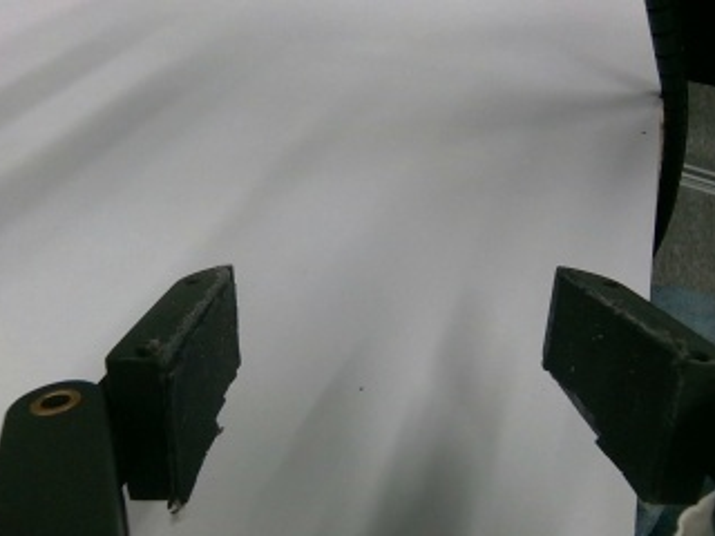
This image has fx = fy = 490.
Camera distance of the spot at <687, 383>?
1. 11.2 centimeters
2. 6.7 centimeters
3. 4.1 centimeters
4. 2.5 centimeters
2.
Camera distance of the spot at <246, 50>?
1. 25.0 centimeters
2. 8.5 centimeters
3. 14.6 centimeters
1.
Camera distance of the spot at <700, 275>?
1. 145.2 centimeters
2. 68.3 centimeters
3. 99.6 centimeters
3.
